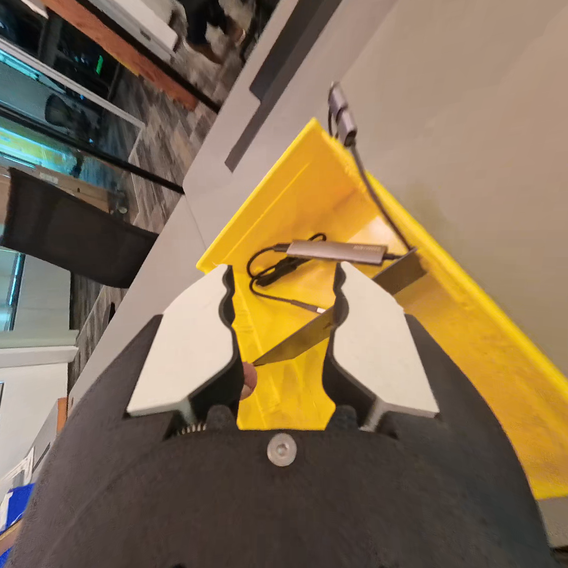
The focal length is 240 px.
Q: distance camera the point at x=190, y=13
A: The point at x=190, y=13 appears at a camera distance of 125.7 cm.
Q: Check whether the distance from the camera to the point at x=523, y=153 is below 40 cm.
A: yes
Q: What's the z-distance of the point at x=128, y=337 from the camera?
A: The point at x=128, y=337 lies at roughly 74.2 cm from the camera.
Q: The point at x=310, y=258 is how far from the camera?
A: The point at x=310, y=258 appears at a camera distance of 25.5 cm.
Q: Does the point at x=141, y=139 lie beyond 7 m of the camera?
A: no
